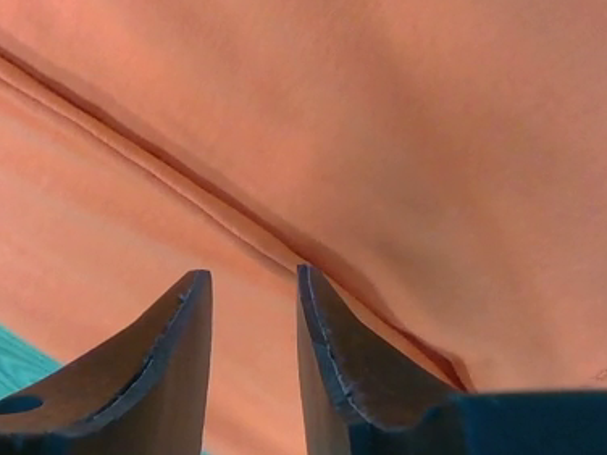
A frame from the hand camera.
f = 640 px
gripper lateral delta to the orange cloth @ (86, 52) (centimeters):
left: 4.6
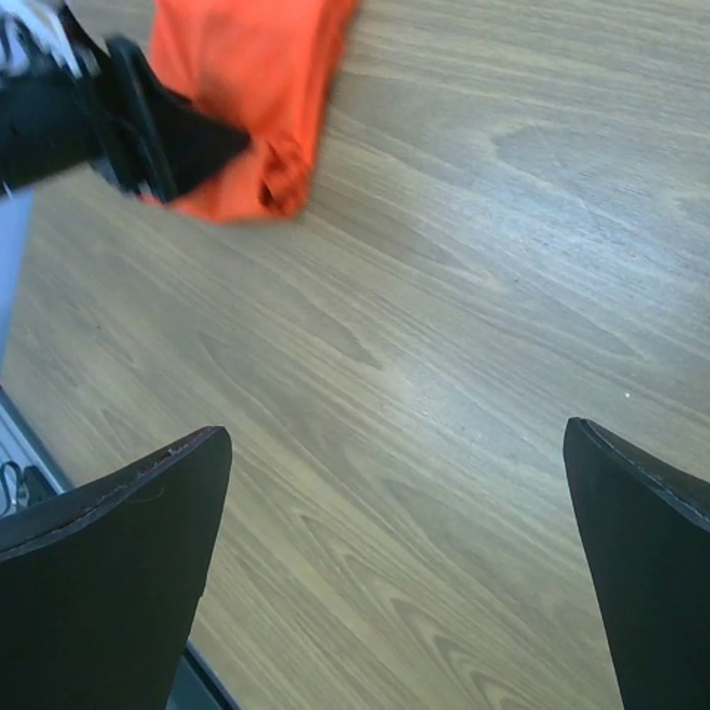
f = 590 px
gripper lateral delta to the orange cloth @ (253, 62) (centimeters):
left: 10.6
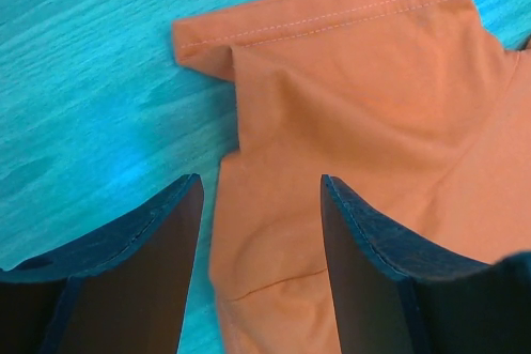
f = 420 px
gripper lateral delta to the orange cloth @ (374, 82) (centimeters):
right: 6.0
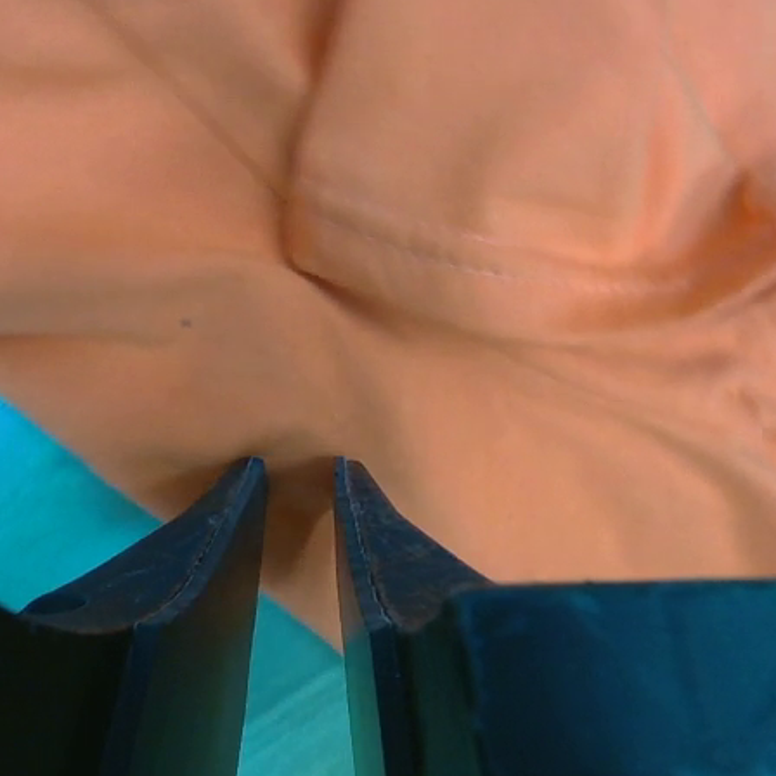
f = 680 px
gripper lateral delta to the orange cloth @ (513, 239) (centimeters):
right: 4.8
